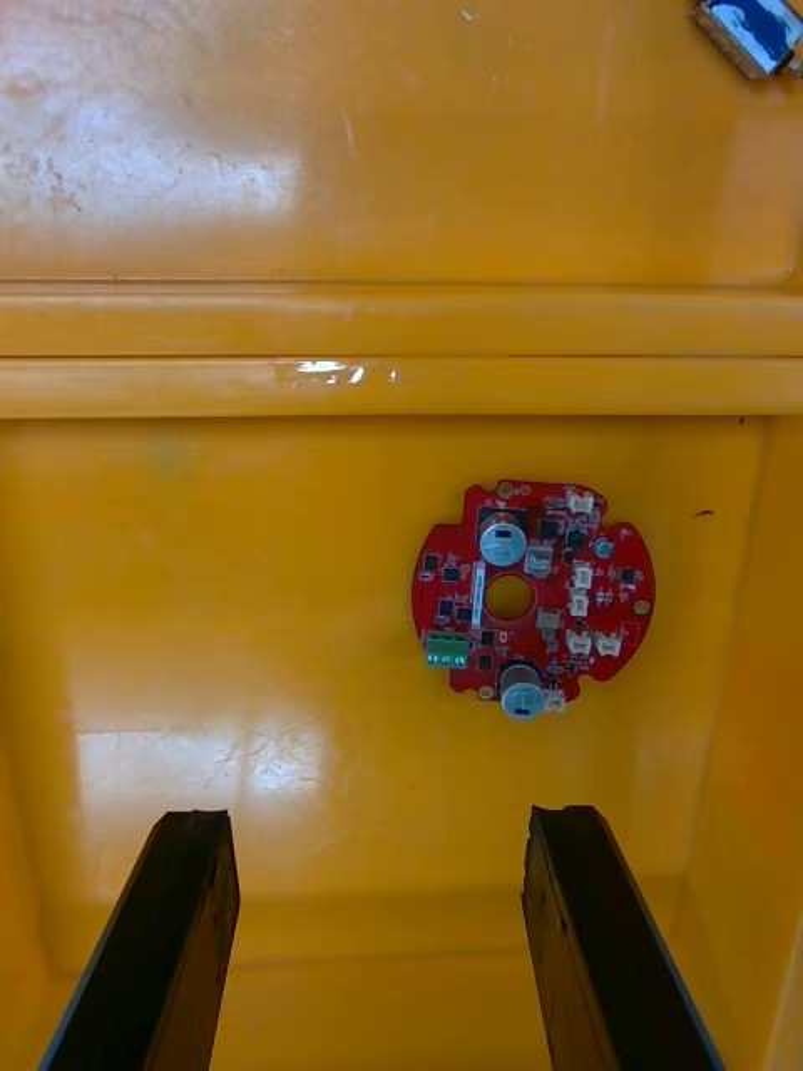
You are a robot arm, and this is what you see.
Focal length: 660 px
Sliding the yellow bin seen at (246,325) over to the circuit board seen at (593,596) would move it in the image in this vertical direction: down.
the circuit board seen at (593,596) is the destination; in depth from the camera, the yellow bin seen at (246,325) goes farther
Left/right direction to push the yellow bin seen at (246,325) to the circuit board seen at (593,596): right.
